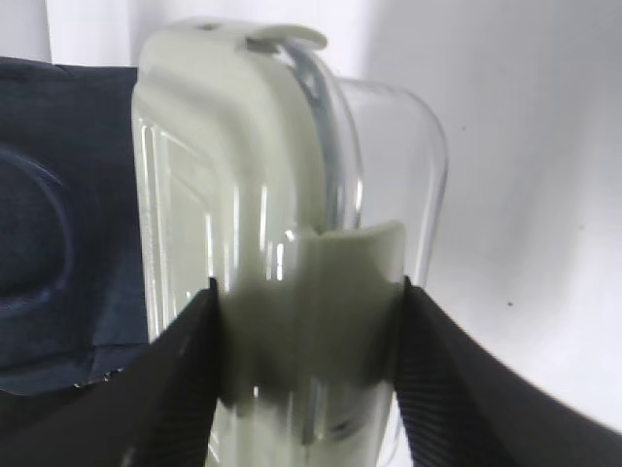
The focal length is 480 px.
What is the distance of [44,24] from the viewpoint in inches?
31.81

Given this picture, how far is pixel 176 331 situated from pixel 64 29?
863 millimetres

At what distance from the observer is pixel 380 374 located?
0.353ft

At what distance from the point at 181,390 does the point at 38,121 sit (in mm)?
313

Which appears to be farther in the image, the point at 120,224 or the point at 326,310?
the point at 120,224

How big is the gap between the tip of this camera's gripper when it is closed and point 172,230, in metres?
0.049

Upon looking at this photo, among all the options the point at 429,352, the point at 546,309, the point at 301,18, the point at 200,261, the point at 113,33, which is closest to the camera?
the point at 429,352

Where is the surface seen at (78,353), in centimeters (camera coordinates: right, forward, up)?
(-18.2, 37.3, -10.7)

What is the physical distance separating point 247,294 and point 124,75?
1.085 feet

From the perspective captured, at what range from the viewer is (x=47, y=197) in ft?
1.062

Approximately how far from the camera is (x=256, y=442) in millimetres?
112

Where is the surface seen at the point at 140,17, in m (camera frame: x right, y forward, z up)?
(-0.180, 0.501, 0.206)

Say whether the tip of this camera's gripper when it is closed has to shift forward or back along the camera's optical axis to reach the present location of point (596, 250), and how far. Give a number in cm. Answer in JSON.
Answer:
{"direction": "forward", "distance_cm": 4.0}

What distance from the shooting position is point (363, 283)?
9.5 cm

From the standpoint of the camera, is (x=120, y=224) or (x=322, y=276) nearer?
(x=322, y=276)

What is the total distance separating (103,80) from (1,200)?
117 mm

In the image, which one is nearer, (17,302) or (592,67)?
(592,67)

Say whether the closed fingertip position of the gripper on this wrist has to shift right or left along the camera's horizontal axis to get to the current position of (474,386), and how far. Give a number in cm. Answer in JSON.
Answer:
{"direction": "right", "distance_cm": 2.6}

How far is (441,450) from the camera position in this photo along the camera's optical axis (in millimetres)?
80

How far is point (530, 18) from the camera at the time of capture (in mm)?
169

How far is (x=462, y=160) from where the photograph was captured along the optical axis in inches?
7.82

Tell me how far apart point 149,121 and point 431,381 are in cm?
10.3

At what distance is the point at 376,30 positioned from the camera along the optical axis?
228 millimetres

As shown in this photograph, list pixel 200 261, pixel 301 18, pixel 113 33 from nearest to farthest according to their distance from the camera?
pixel 200 261, pixel 301 18, pixel 113 33

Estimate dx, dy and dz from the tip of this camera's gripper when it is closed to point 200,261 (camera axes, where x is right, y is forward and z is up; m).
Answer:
(-0.029, 0.005, 0.013)

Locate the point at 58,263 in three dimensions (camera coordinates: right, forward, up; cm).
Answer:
(-17.9, 33.9, -3.3)

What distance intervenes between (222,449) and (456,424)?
2.83 inches
